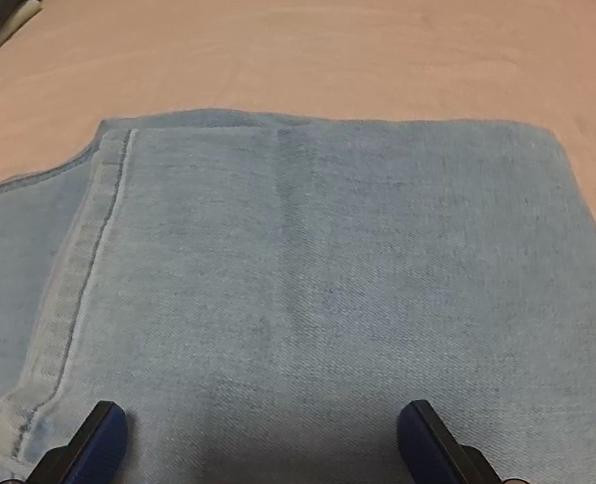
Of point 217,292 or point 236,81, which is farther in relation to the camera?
point 236,81

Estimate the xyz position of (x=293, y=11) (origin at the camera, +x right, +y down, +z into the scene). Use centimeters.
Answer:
(0.0, -19.2, 31.0)

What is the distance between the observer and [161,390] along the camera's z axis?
0.124 meters

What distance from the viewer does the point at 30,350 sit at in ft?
0.444

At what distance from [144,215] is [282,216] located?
56 millimetres

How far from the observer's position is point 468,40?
0.271 m

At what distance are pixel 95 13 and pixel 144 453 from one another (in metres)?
0.461

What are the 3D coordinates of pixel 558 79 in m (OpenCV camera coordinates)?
(0.185, -0.120, 0.240)

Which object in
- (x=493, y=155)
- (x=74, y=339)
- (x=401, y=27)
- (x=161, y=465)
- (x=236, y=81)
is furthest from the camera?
(x=401, y=27)

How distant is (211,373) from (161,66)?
0.230 meters

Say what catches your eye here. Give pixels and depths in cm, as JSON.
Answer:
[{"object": "smooth pink bed sheet", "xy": [335, 33], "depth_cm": 27.8}, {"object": "light-blue denim pants", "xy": [335, 270], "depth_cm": 14.4}]

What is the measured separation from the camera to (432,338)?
129 millimetres

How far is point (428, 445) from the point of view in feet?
0.289

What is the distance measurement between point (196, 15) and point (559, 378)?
1.206 feet

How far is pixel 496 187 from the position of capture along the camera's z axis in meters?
0.152

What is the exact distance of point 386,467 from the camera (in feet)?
0.345

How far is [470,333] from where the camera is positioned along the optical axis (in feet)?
0.418

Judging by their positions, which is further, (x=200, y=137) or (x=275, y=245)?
(x=200, y=137)
